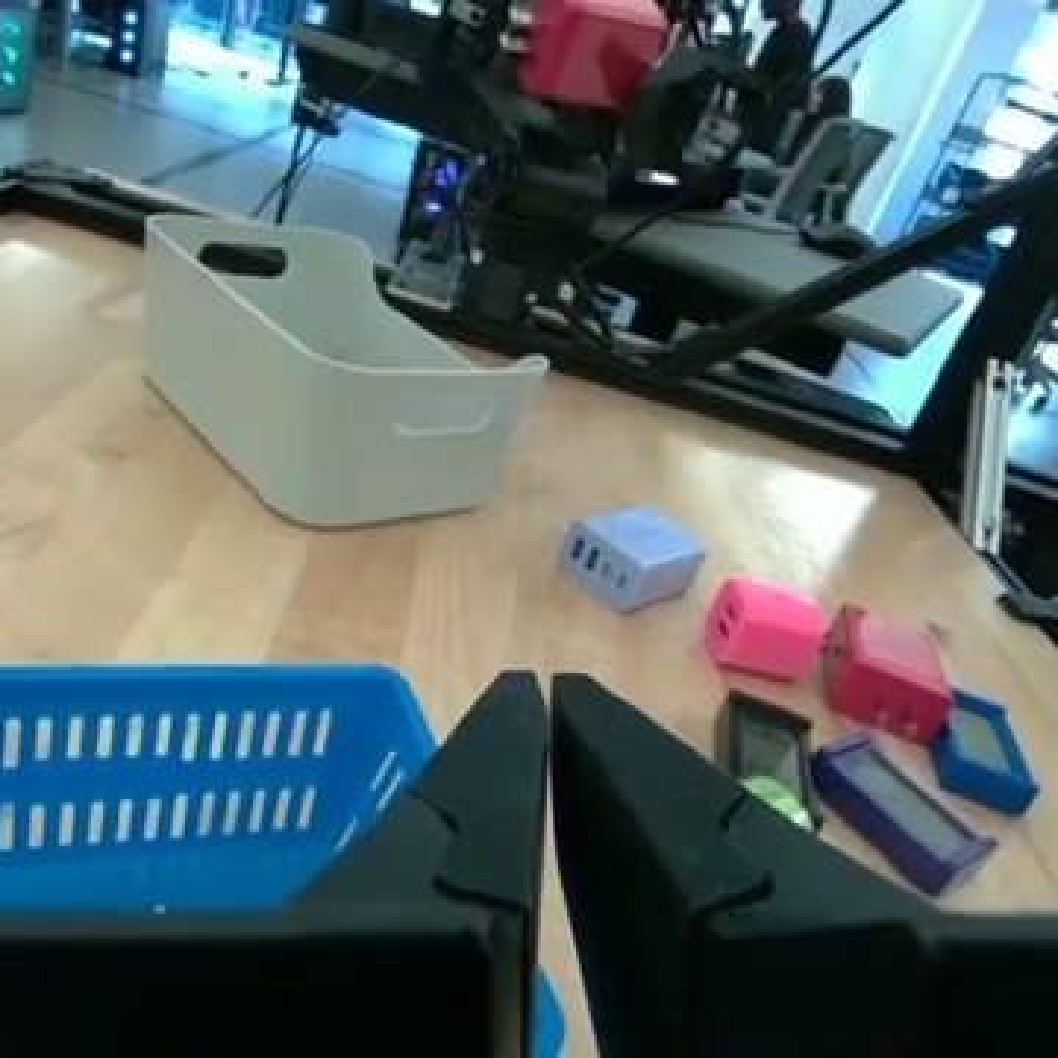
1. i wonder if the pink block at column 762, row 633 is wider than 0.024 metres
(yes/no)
yes
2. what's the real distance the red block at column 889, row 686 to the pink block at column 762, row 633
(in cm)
It comes to 5.8 centimetres.
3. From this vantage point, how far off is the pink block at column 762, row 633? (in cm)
Approximately 41.6 centimetres.
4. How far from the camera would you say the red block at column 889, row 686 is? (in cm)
About 41.0 centimetres from the camera.
